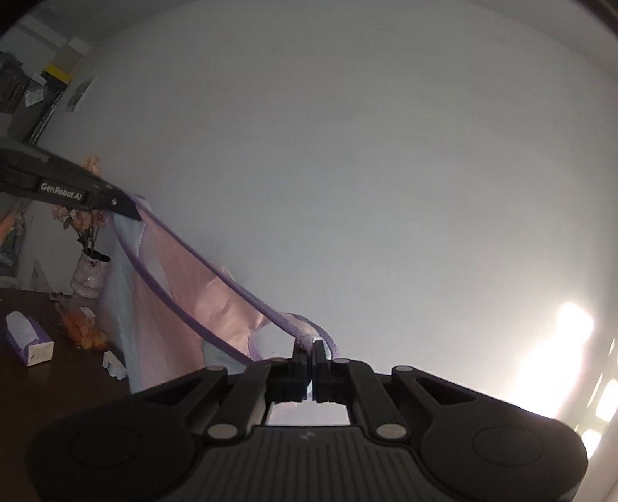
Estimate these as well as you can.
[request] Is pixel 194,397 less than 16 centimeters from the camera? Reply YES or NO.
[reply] YES
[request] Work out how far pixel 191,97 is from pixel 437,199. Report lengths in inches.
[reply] around 37.5 inches
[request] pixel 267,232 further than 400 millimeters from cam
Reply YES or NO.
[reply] YES
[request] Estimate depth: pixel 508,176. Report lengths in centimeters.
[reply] around 55.6 centimeters
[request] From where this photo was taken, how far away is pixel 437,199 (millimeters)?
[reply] around 605 millimeters
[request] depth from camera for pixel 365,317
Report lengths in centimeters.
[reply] around 63.0 centimeters
